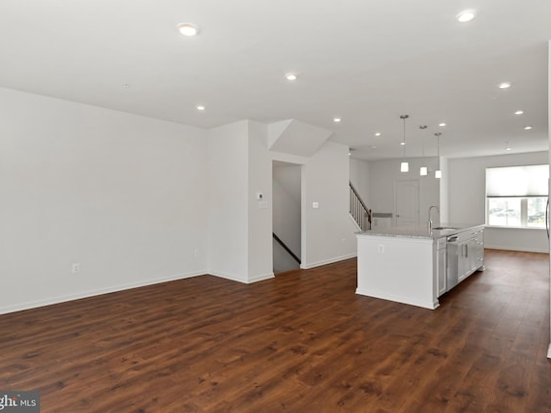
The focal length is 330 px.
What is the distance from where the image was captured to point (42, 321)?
398cm

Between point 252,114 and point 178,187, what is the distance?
6.38 ft

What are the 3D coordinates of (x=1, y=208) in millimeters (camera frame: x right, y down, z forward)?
(-3501, 25, 4275)

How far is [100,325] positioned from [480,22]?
15.9 ft

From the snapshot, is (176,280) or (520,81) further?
(176,280)

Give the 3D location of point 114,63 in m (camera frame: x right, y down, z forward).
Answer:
(-1.70, -1.52, 3.51)

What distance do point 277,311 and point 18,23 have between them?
12.7 ft

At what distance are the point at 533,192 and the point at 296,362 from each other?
31.3 ft

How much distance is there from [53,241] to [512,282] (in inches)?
292

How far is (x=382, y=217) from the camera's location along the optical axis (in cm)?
1137

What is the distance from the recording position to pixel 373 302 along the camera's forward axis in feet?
15.2

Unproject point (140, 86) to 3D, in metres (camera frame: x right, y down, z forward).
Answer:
(-1.70, -1.52, 4.20)

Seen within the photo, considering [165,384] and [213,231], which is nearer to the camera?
[165,384]

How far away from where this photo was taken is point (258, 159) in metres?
5.95

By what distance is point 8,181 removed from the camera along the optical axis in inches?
170

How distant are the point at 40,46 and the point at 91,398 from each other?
3138 millimetres

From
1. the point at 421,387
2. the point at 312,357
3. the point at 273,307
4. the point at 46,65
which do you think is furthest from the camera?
the point at 273,307

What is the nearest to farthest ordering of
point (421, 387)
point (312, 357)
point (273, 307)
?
point (421, 387)
point (312, 357)
point (273, 307)

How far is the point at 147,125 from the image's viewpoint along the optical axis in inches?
224

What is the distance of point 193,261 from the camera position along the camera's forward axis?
20.8ft

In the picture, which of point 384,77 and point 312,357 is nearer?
point 312,357

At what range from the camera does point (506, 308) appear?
4322 millimetres

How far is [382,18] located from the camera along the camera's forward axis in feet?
8.51
